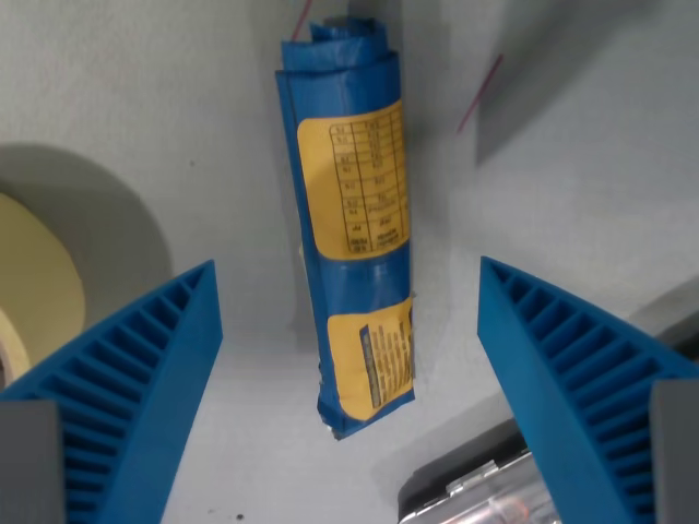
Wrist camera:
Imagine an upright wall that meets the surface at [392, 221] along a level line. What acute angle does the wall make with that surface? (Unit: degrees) 56°
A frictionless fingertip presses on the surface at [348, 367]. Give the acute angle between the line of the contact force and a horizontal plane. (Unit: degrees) 84°
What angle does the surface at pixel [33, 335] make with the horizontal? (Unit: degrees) 87°
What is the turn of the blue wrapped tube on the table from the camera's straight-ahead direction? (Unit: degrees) 6°
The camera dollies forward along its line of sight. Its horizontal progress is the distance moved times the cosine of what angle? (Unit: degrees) 64°
